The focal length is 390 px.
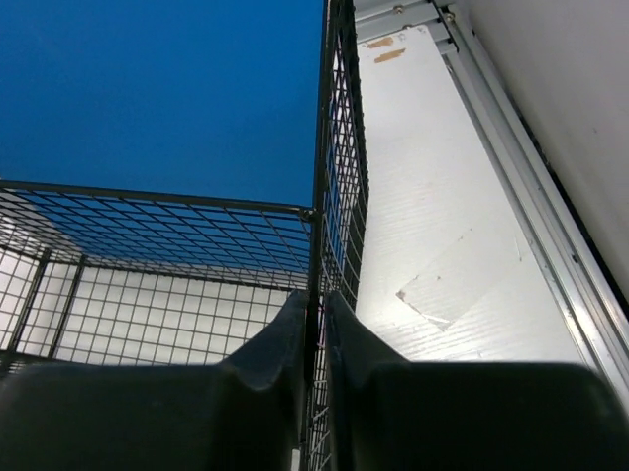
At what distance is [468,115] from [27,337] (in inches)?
16.58

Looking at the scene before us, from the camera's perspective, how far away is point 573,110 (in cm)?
30.4

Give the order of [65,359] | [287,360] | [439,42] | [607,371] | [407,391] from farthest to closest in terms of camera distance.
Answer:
[439,42] > [65,359] > [607,371] > [287,360] > [407,391]

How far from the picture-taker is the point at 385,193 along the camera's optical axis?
12.89 inches

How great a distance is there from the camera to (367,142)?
1.136 ft

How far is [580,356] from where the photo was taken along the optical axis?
0.265 m

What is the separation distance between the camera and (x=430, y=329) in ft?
0.938

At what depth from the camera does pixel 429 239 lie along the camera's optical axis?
12.13 inches

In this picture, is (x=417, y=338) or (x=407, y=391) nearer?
(x=407, y=391)

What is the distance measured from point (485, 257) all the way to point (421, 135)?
4.74 inches

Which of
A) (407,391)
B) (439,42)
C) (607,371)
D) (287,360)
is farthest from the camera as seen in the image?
(439,42)

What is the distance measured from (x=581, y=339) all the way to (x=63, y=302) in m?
0.409

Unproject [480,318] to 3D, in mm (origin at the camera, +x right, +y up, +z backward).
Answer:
(122, -61, -283)

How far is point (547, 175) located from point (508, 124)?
6.2 centimetres

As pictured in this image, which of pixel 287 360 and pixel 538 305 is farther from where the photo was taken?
pixel 538 305

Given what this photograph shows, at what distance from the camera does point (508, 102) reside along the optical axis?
37.4cm

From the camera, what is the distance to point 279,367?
0.250 ft

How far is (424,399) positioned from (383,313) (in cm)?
27.0

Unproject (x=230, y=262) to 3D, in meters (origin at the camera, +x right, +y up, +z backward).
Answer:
(-0.057, -0.019, -0.267)

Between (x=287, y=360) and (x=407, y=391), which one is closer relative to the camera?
(x=407, y=391)

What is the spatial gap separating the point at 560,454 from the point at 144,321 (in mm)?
334

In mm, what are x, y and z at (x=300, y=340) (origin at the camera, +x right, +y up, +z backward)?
(-4, -28, -102)

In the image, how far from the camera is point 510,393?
3.2 centimetres
